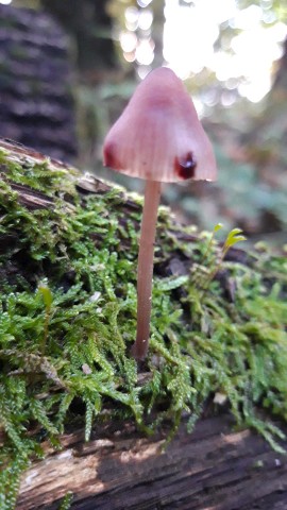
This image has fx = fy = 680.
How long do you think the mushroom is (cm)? 5.0
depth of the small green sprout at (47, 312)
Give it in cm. 11.9
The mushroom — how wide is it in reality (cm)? 2.0
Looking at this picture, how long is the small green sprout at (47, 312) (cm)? 1.2
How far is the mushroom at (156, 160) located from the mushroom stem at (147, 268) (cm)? 2.7
